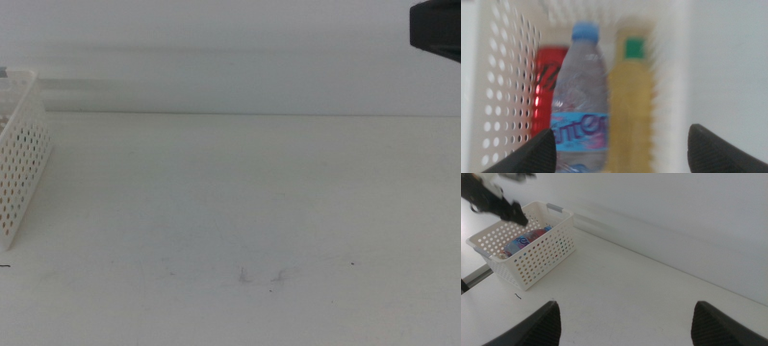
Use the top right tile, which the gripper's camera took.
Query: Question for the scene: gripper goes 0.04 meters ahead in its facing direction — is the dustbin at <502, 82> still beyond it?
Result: Yep.
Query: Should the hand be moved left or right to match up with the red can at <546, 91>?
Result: The answer is left.
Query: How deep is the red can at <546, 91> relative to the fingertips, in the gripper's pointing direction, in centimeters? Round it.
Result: 17 centimeters from the fingertips.
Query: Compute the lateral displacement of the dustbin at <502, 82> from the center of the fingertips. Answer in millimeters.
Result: Around 117 millimeters to the left.
